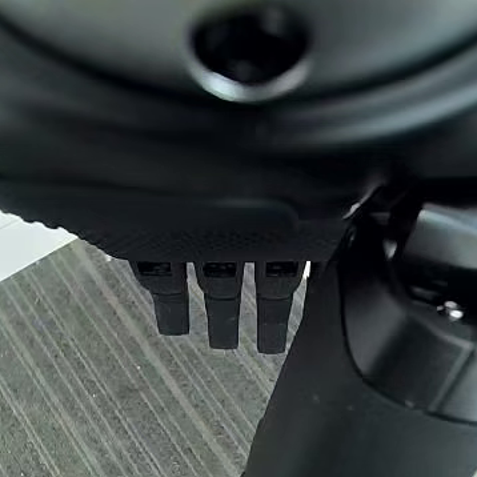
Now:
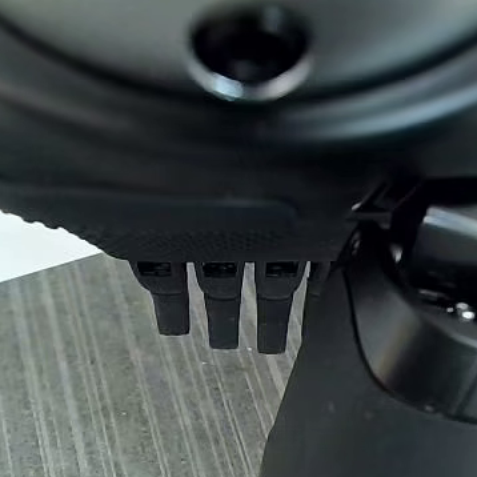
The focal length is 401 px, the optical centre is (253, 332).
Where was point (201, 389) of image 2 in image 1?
[100, 423]
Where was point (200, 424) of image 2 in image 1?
[108, 458]
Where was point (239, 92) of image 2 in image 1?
moved
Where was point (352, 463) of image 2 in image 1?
on the gripper
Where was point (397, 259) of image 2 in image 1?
on the gripper
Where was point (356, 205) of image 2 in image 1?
on the gripper
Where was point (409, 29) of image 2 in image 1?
on the gripper
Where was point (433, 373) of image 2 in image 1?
on the gripper
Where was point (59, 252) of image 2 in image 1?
out of view
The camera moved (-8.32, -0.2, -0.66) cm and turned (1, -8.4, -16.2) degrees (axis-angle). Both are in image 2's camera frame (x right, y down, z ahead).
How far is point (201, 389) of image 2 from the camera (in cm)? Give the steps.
Match in image 1: (100, 423)
Lens distortion: small
Corrected for the turn = (100, 423) rotated by (-1, 8.4, 16.2) degrees = (144, 390)
Disparity in x = 144 - 201 = -57 px
Pixels from centre = 144 - 253 = -109 px
Depth = (focal length × move right - pixels from centre × move ahead) / disparity = (401 × (-8.32) - (-109) × (-0.66)) / (-57) = (-3336.32 - 71.94) / (-57) = -3408.26 / (-57) = 59.8 cm
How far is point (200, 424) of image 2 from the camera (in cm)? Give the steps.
Match in image 1: (108, 458)
Lens distortion: small
Corrected for the turn = (108, 458) rotated by (-1, 8.4, 16.2) degrees = (142, 424)
Disparity in x = 142 - 200 = -58 px
Pixels from centre = 142 - 253 = -111 px
Depth = (focal length × move right - pixels from centre × move ahead) / disparity = (401 × (-8.32) - (-111) × (-0.66)) / (-58) = (-3336.32 - 73.26) / (-58) = -3409.58 / (-58) = 58.8 cm
